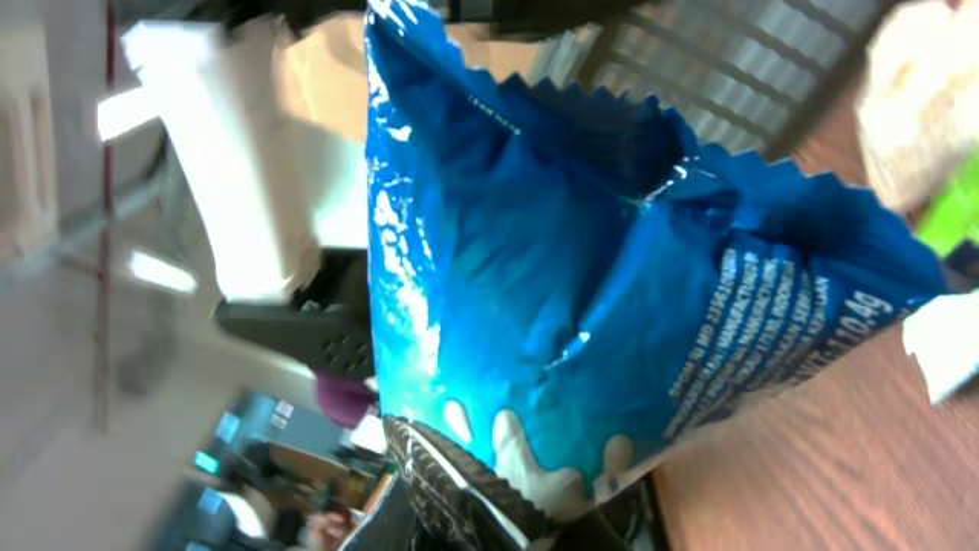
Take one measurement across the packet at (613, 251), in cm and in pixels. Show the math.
True size ≈ 5.6 cm
Edges: (515, 489), (673, 110)
Apparent size = √((673 - 515)² + (489 - 110)²) = 411 px
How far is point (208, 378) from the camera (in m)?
3.76
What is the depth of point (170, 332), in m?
3.79
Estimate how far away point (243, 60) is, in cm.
27.6
